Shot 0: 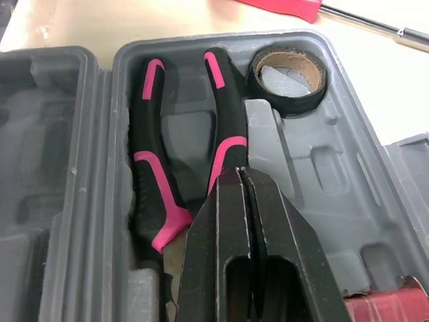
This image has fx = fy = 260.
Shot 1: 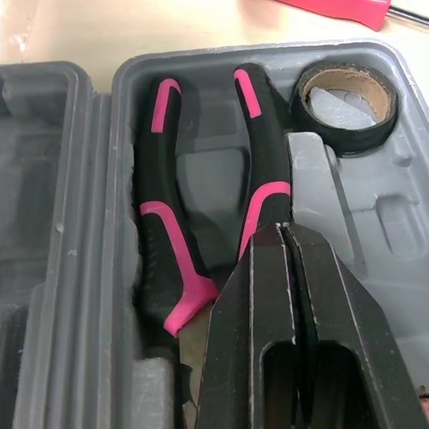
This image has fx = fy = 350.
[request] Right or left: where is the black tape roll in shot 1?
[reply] Right
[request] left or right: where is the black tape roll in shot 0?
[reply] Right
